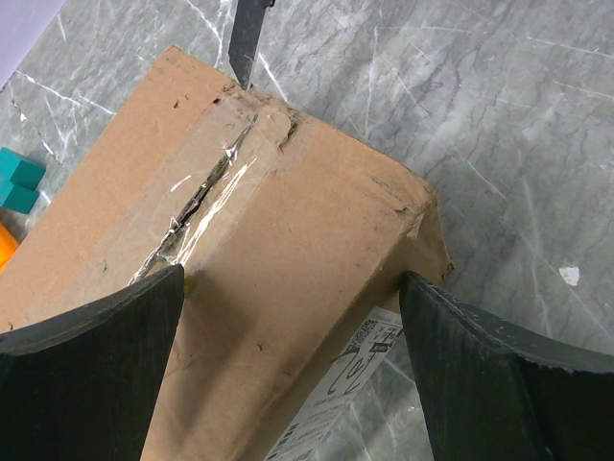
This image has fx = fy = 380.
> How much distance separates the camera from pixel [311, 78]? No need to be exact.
284 millimetres
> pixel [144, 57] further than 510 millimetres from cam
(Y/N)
N
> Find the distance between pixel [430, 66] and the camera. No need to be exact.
246 millimetres
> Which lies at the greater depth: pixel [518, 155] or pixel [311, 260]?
Pixel [518, 155]
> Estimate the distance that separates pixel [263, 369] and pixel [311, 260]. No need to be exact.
40 millimetres
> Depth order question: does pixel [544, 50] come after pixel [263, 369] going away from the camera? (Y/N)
Y
